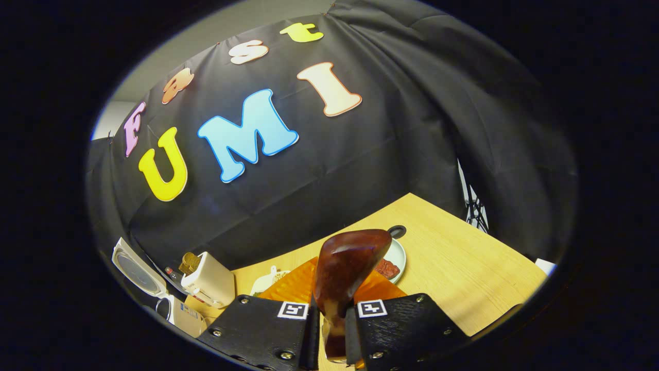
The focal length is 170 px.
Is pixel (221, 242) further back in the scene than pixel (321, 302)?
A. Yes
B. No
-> A. Yes
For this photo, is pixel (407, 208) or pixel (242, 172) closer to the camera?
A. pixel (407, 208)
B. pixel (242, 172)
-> A. pixel (407, 208)
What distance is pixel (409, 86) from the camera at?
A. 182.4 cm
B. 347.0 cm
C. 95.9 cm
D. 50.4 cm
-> D. 50.4 cm
